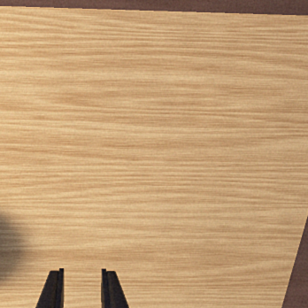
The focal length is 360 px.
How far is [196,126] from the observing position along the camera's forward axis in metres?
0.24

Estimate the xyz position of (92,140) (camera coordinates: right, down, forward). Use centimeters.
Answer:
(-4.0, -0.9, 22.6)

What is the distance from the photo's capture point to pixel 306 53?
0.24 metres

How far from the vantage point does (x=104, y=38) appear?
21.0 centimetres

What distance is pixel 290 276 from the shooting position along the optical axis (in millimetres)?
295

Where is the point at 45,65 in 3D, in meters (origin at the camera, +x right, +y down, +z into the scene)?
(-0.064, -0.052, 0.206)

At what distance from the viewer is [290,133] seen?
25.6cm

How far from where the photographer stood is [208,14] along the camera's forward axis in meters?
0.22

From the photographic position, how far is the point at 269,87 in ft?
0.80

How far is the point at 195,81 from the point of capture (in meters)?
0.23

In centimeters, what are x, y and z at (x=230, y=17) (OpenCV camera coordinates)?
(4.1, -7.7, 22.4)

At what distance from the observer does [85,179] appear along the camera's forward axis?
23.3cm
